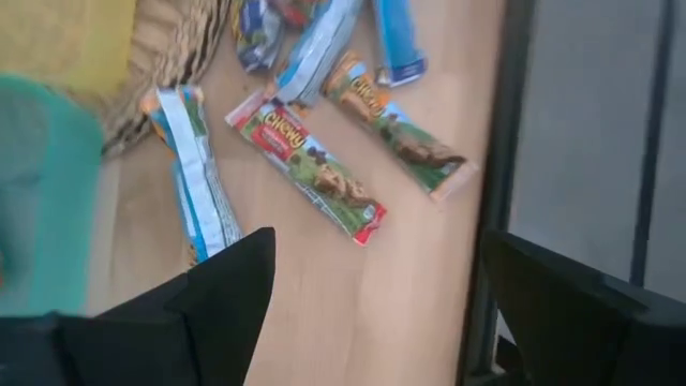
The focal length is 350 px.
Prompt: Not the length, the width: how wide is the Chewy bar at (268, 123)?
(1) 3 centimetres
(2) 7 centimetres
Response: (1)

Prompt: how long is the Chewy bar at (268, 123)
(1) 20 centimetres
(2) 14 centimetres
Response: (2)

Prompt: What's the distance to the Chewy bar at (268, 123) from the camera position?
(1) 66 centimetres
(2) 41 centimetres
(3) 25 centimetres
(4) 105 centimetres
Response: (3)

